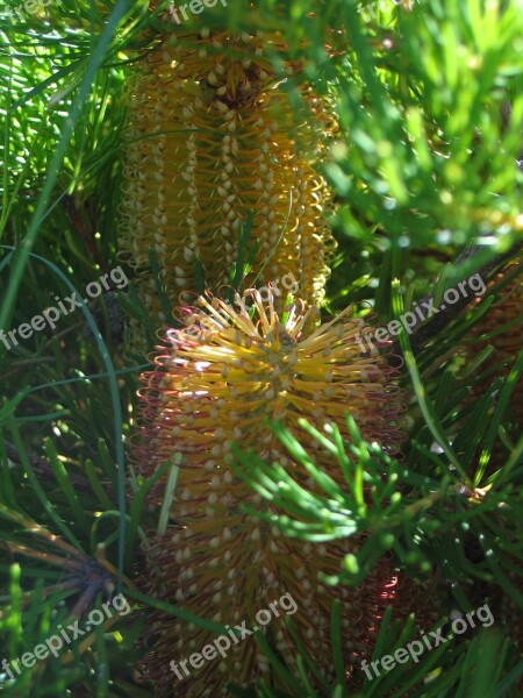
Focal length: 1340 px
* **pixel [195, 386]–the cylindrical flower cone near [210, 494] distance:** 3.3 cm
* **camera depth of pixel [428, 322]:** 46.7 cm
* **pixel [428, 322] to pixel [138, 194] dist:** 11.2 cm
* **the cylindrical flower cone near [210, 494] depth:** 39.2 cm
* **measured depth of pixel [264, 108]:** 45.2 cm
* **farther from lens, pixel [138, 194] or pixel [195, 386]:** pixel [138, 194]
